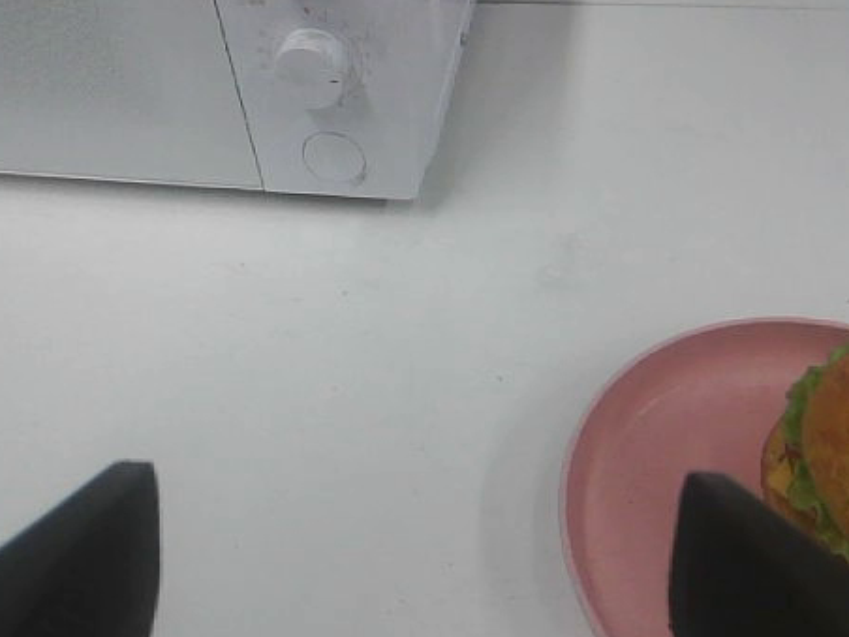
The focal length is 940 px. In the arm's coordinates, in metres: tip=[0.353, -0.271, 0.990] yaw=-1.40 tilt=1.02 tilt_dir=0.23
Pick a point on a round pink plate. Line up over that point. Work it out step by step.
Round pink plate: pixel (652, 436)
Spot straight below the gripper: below the image
Error right in the image ~ 0.082 m
Error up in the image ~ 0.153 m
Image right, in the arm's axes = (cos(yaw), sin(yaw)) = (cos(-1.40), sin(-1.40)) = (0.170, -0.985)
Image up, in the arm's axes = (-sin(yaw), cos(yaw)) = (0.985, 0.170)
Move = error right * image right + error up * image up = 0.082 * (0.170, -0.985) + 0.153 * (0.985, 0.170) = (0.165, -0.055) m
New position = tip + move = (0.353, -0.271) + (0.165, -0.055) = (0.518, -0.326) m
Length of the move = sqrt(0.165**2 + (-0.055)**2) = 0.174 m
Lined up to begin with (within 0.02 m)? 0.174 >= 0.02, so no
